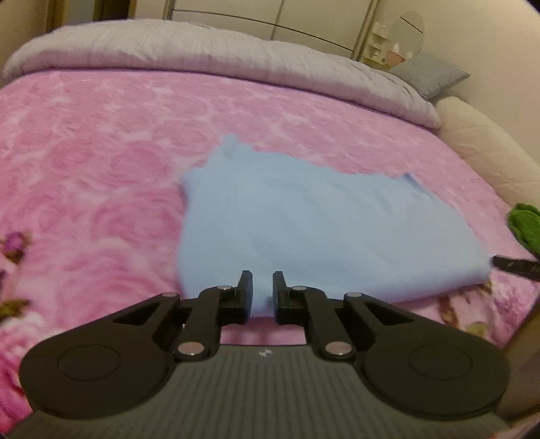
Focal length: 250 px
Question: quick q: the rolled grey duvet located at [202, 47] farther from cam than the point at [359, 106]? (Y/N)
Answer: N

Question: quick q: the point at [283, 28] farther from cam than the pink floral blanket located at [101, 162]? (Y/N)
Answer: Y

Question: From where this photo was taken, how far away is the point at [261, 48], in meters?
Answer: 0.757

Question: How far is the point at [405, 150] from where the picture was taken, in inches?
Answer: 26.3

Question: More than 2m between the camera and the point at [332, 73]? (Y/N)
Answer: N

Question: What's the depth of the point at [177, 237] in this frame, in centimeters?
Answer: 22.3

